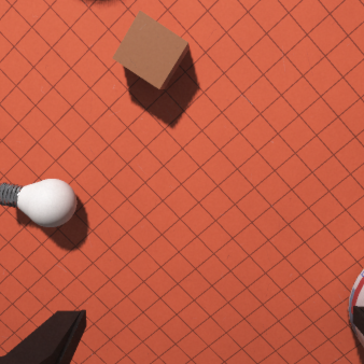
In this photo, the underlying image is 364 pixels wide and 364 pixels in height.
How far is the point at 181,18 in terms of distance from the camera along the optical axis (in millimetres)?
192

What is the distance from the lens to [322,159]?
20.8 centimetres

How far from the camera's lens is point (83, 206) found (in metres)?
0.22

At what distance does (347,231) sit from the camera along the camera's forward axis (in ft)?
0.72

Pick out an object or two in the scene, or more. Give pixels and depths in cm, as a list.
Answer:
- bulb (40, 200): 19.4 cm
- block (151, 50): 17.5 cm

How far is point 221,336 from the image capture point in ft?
0.79

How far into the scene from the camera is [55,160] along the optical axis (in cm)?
21.7

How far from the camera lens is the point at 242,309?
236 mm
